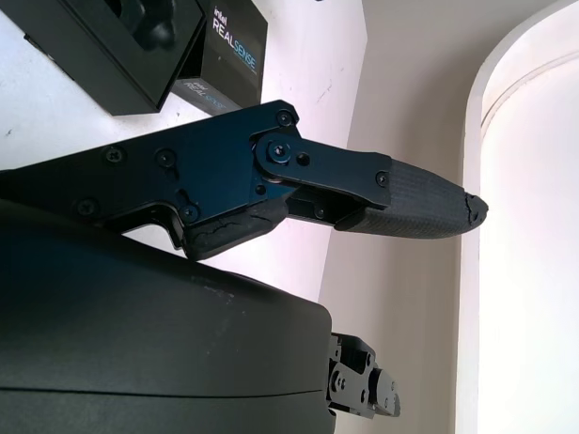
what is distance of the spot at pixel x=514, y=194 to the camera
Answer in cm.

64.8 centimeters.

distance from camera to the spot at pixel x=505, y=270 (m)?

0.609 meters.

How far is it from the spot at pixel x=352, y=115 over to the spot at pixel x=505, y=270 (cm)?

41.7 centimeters.

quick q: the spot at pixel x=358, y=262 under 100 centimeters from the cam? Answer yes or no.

Yes.

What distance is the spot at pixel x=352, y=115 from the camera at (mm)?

773 millimeters.

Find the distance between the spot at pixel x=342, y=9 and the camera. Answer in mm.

663 millimeters.

